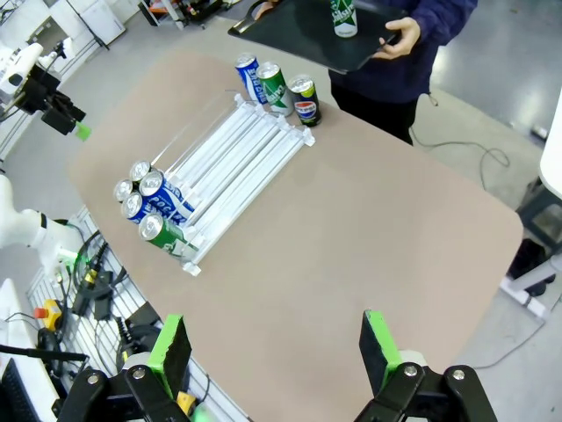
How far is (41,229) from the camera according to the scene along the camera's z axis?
0.78 m

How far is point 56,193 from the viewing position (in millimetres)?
2261

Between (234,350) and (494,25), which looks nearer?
(234,350)

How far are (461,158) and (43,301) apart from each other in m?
2.01

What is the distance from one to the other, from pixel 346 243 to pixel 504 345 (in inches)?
46.67

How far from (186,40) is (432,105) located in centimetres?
220.1

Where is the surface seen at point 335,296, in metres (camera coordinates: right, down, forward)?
(0.093, 0.133, 0.537)

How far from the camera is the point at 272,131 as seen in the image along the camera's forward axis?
2.319ft

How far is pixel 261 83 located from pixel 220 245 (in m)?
0.35

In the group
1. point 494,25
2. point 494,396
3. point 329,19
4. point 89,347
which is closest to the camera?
point 329,19

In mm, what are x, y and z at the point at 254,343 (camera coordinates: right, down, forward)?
(-48, 221, 542)

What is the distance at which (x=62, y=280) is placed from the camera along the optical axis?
33.66 inches

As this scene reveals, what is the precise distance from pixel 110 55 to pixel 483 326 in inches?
160.07

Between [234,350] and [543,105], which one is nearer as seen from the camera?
[234,350]

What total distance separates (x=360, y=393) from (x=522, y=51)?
2.55 metres

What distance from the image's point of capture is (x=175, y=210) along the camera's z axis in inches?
24.35

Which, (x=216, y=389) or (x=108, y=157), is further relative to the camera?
(x=108, y=157)

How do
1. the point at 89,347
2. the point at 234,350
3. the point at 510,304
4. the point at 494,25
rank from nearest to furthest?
the point at 234,350
the point at 89,347
the point at 510,304
the point at 494,25

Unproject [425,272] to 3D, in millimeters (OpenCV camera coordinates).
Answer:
(249, 92, 508)

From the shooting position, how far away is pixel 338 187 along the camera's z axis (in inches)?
24.18

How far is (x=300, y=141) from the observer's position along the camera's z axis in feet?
2.21

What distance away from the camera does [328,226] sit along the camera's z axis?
23.18 inches

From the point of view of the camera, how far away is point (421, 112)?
1.65 metres
